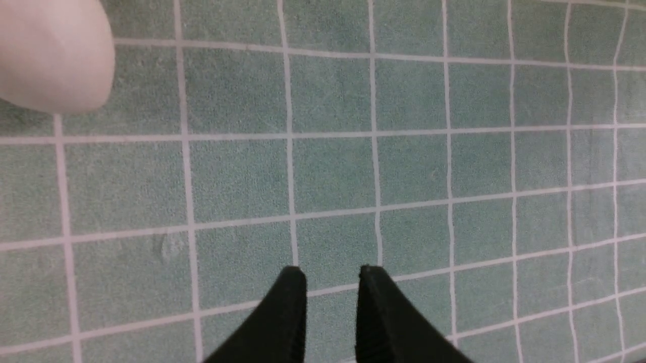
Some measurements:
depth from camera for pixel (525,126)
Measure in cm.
28.6cm
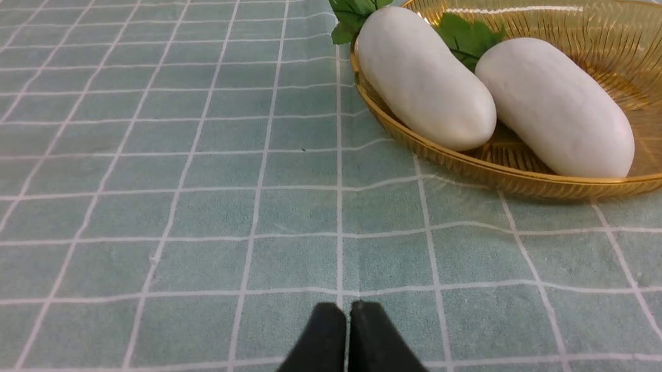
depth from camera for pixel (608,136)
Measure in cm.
29.7cm
